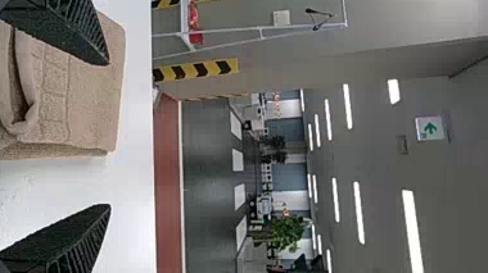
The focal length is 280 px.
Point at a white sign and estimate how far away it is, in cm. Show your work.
Position in the image: (430, 127)
Edges: (430, 117), (430, 140)
Apparent span = 140 - 117 = 23 px
Actual span ≈ 22.3 cm
Distance = focal length × actual span / apparent span = 280 × 22.3 / 23 = 271.5 cm
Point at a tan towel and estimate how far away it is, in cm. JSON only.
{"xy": [54, 101], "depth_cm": 27.2}
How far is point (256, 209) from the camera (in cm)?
942.4
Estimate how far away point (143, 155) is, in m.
0.528
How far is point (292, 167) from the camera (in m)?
11.620
